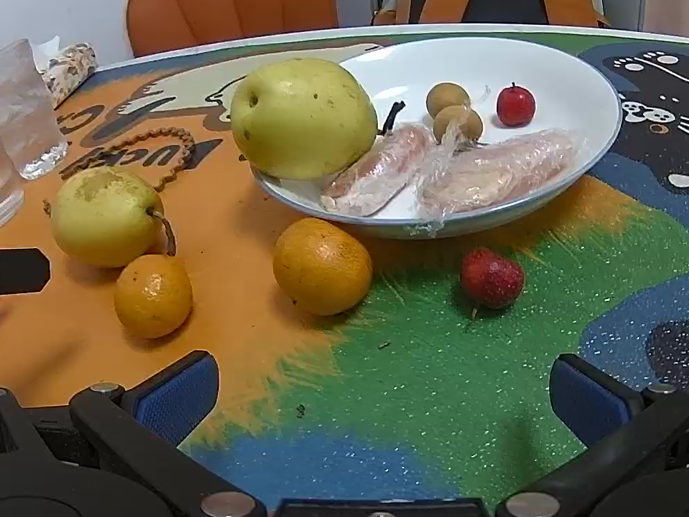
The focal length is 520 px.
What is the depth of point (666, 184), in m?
0.26
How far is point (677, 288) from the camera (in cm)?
20.2
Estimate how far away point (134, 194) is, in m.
0.26
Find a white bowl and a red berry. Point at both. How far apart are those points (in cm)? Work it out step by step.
White bowl: at (575, 78), depth ≈ 29.2 cm
Red berry: at (492, 276), depth ≈ 20.2 cm
Offset across the image ≈ 13.3 cm
Depth offset = 29.2 - 20.2 = 9.0 cm
Distance = √(offset across the image² + depth offset²) = √(13.3² + 9.0²) = 16.1 cm
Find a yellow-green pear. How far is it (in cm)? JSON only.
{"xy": [302, 127], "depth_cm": 23.5}
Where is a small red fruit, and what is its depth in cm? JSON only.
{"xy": [517, 105], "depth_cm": 30.2}
